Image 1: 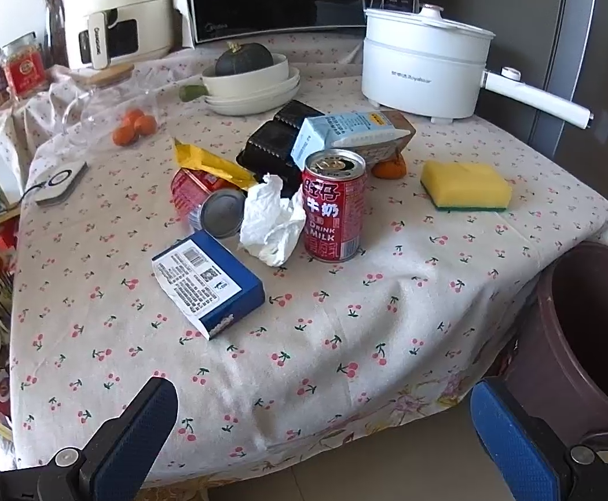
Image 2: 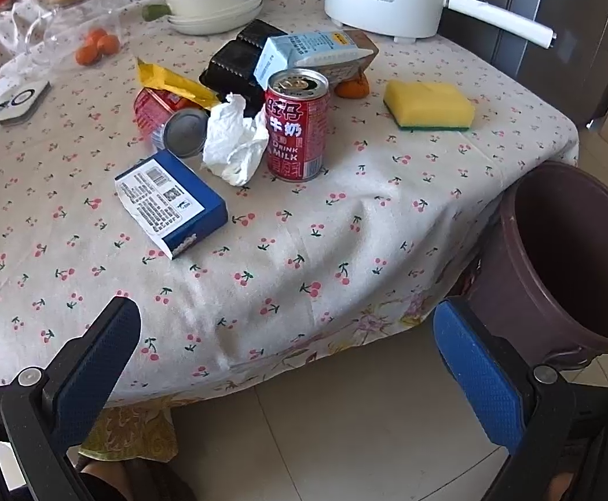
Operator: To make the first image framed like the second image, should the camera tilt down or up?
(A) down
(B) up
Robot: A
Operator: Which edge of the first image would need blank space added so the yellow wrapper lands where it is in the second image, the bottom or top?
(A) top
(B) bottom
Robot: B
